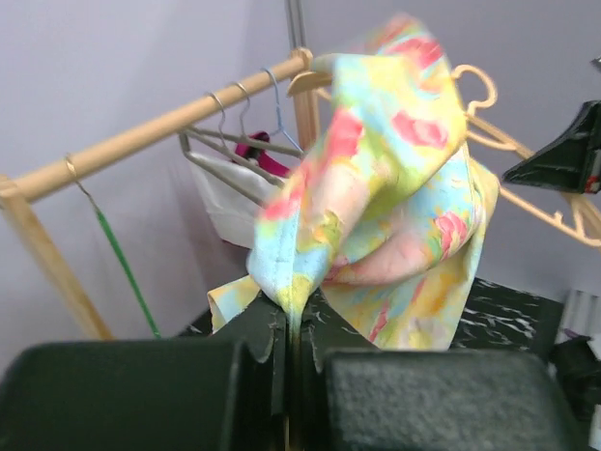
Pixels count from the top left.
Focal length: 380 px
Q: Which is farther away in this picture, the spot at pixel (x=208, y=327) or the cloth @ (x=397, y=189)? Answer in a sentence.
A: From the camera's viewpoint, the farther of the spot at pixel (x=208, y=327) and the cloth @ (x=397, y=189) is the spot at pixel (x=208, y=327).
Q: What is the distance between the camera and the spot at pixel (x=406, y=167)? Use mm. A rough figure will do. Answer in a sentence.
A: The camera is separated from the spot at pixel (x=406, y=167) by 144 mm.
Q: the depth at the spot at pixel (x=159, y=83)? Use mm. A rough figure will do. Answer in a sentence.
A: The distance between the lens and the spot at pixel (x=159, y=83) is 724 mm.
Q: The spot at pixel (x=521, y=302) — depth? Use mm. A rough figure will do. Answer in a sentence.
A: Relative to the camera, the spot at pixel (x=521, y=302) sits at a depth of 873 mm.
